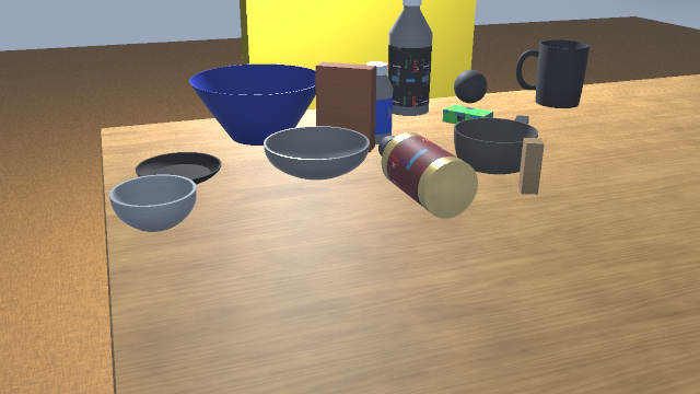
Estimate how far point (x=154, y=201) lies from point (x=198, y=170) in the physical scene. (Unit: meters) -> 0.119
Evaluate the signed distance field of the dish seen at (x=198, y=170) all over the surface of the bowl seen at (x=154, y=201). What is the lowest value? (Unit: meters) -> 0.037
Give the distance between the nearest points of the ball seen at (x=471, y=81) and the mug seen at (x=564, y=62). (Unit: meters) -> 0.057
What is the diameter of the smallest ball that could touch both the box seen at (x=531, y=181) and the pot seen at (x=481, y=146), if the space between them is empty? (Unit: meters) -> 0.034
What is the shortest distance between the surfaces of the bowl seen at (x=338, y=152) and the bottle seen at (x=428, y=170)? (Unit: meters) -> 0.012
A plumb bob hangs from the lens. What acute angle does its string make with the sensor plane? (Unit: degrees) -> 23
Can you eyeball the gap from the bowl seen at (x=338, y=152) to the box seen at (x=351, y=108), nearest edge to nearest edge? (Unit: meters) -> 0.029
